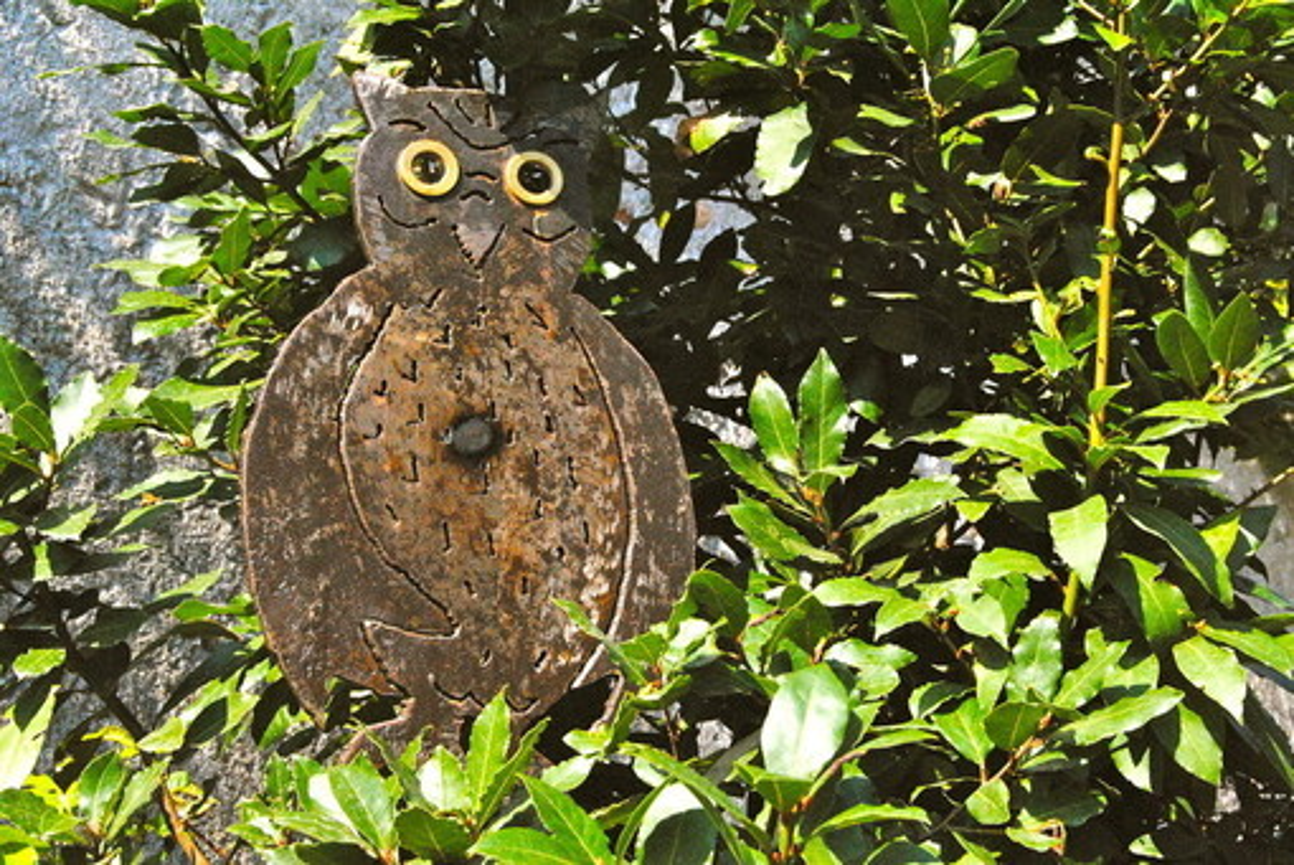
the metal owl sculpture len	0.37 m
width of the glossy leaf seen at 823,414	0.03 m
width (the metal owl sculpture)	0.24 m
